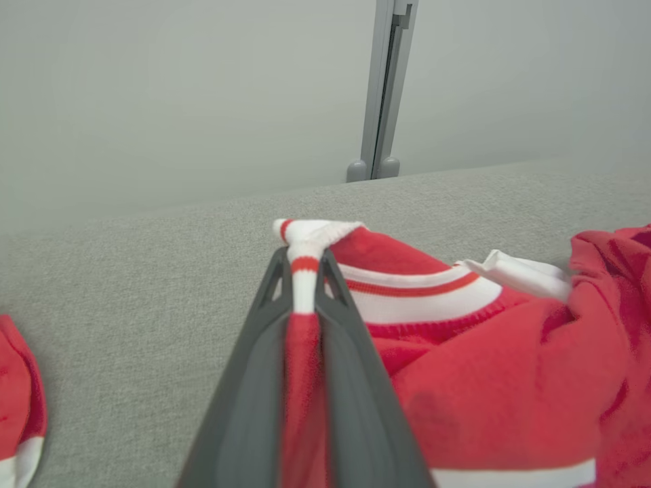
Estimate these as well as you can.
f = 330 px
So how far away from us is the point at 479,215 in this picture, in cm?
Approximately 30.7 cm.
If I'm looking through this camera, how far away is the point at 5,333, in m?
Approximately 0.181 m.
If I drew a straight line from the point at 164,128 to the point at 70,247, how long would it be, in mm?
Approximately 308 mm.
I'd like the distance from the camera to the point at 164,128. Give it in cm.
Approximately 51.9 cm.
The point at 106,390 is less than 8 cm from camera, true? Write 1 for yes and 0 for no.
0
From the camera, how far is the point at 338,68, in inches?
Approximately 20.8 in.
